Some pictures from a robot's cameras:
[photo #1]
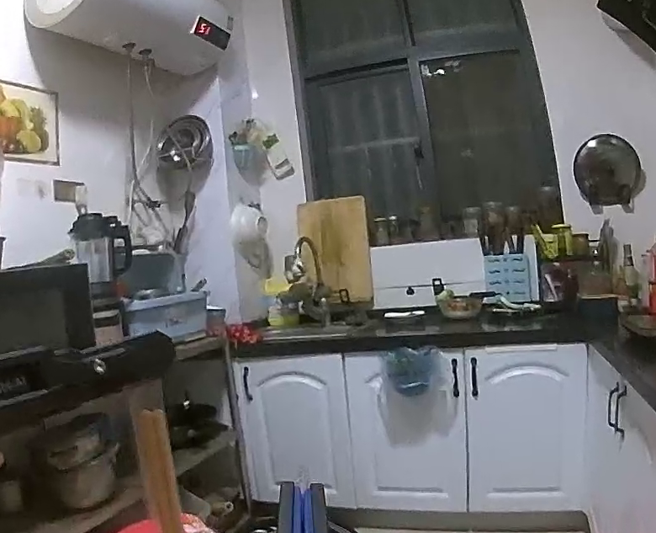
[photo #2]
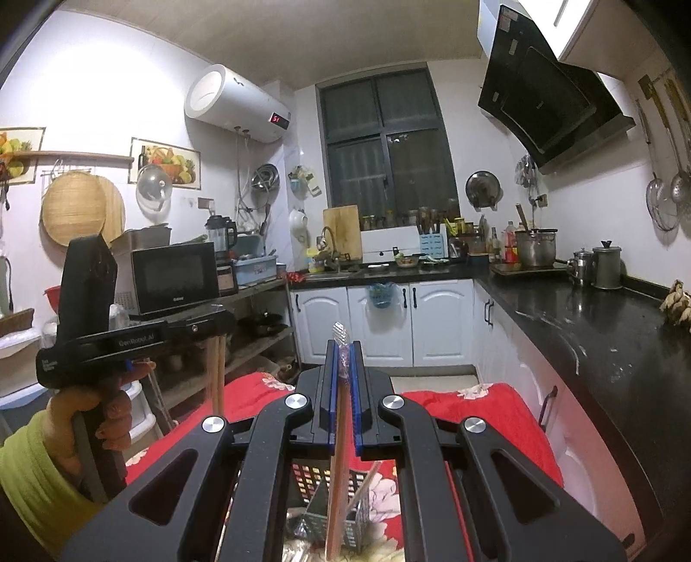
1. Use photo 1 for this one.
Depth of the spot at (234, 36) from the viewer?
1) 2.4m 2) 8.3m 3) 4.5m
1
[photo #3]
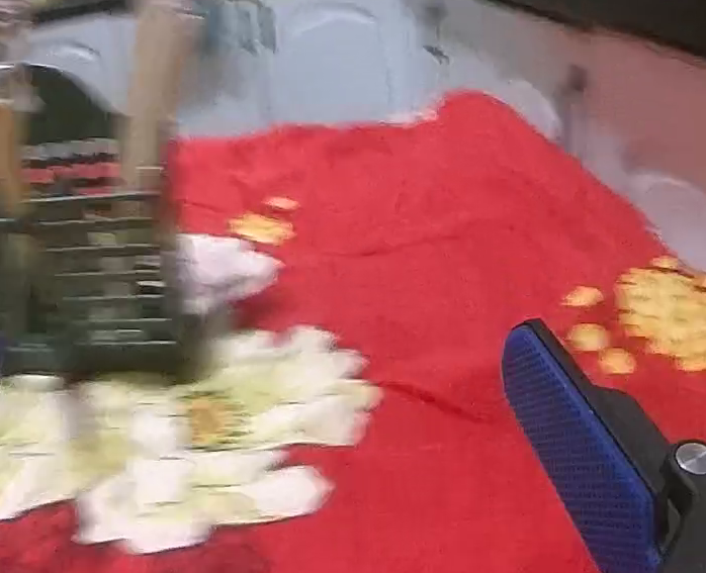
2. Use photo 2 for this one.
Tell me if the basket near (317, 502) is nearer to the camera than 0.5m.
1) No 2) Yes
2
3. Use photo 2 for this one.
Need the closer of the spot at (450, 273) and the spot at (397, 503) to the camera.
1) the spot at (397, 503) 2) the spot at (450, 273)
1
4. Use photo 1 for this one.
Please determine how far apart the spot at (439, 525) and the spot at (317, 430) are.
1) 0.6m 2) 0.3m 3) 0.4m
1
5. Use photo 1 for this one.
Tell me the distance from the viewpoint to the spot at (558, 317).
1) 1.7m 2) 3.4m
1
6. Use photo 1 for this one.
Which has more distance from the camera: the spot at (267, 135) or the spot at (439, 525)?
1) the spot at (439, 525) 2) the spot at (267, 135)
2
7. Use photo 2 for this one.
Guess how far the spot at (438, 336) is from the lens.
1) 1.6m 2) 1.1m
1
